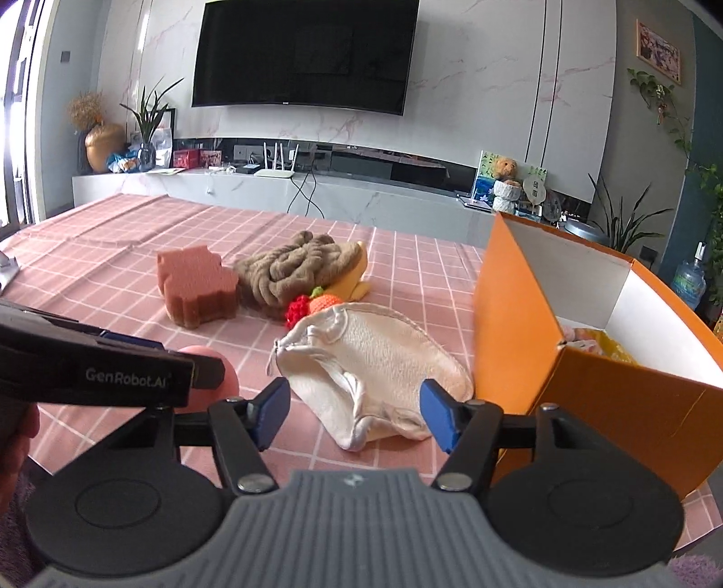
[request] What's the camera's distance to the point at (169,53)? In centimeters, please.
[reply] 146.2 centimeters.
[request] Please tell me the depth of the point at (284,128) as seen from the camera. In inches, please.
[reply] 65.8 inches.
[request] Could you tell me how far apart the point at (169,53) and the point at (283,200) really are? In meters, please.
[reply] 1.368 meters.
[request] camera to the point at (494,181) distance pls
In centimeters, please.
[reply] 161.2 centimeters.
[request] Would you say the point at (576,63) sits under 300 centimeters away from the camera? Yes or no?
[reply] Yes.
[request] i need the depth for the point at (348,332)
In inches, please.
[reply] 10.4 inches.
